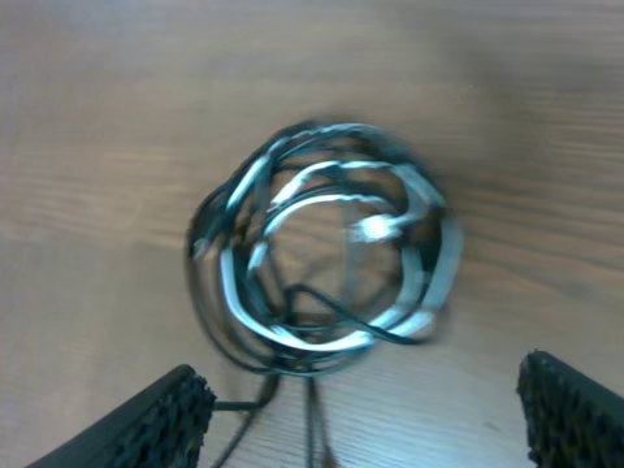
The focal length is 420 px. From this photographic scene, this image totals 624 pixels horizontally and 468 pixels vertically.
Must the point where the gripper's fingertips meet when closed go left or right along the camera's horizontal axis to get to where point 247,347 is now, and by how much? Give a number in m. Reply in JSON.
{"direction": "left", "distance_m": 0.051}

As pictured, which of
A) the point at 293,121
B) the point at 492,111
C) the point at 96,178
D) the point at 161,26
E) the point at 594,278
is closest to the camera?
the point at 594,278

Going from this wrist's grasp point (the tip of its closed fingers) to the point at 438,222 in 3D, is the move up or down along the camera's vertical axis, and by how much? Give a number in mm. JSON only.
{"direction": "up", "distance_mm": 41}

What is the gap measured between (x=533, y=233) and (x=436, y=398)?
116mm

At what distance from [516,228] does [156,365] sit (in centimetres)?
25.5

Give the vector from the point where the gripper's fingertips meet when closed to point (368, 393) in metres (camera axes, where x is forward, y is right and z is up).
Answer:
(0.158, 0.025, -0.062)

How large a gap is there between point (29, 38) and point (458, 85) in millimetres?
402

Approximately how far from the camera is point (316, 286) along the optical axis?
279 millimetres

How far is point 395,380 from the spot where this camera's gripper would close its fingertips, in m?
0.169

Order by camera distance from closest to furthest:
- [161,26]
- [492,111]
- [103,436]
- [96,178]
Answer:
[103,436]
[492,111]
[96,178]
[161,26]

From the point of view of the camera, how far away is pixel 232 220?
1.008ft

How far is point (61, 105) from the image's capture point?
1.280 feet

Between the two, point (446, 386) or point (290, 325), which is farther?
point (290, 325)

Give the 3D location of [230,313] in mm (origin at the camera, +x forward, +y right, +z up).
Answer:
(292, -54, -54)

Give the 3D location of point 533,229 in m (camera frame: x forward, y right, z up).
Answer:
(0.246, 0.136, 0.003)

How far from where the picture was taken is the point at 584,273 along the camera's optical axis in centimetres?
23.1

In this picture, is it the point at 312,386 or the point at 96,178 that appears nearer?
the point at 312,386

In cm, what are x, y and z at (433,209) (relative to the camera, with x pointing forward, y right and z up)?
(26.7, 7.9, 1.6)

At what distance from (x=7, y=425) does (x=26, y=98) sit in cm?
27.4

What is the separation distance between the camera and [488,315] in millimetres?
242

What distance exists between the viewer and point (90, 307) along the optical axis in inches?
12.86

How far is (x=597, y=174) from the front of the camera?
0.242m

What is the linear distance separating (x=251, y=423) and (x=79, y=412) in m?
0.128

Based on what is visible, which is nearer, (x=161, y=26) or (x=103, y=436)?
(x=103, y=436)

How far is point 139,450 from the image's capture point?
73 mm

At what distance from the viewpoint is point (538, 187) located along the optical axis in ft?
0.824

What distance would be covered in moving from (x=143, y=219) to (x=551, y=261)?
0.287 meters
